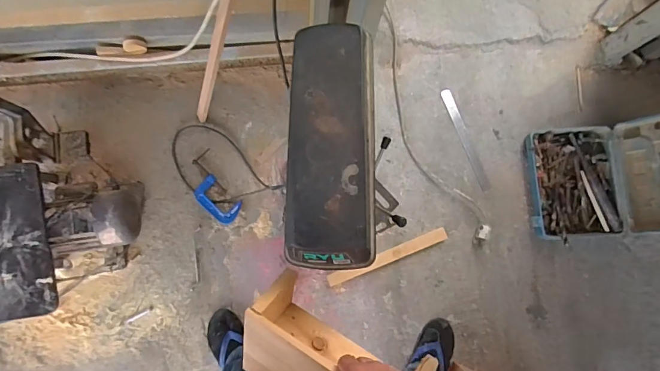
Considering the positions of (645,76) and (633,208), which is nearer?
(633,208)

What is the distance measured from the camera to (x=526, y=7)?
1.30 m

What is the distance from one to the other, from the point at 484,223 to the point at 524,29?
631mm

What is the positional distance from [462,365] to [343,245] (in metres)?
0.73

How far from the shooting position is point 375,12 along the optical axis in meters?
1.02

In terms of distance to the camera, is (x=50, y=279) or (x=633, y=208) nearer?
(x=50, y=279)

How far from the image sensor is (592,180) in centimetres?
121.5

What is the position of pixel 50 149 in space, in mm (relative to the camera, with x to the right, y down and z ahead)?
(-744, -95, 1092)

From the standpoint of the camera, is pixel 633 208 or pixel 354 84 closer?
pixel 354 84

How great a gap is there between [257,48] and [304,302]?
72.4cm

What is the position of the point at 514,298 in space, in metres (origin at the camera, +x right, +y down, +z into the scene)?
(0.546, 0.335, 1.216)

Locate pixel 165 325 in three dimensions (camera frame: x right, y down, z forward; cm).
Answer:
(-45.4, 38.8, 113.3)

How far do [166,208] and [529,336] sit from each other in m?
1.12

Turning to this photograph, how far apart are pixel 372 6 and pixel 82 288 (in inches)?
41.56

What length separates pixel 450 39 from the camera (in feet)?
4.16

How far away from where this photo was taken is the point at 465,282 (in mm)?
1200

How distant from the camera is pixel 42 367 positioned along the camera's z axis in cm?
109.7

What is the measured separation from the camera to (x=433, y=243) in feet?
3.91

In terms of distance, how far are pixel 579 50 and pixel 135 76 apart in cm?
134.9

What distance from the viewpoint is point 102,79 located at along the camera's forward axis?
3.790 feet

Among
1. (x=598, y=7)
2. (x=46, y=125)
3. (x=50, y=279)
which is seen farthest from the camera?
(x=598, y=7)

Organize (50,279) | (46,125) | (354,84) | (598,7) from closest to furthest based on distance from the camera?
(354,84), (50,279), (46,125), (598,7)

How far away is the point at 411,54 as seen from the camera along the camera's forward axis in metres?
1.25
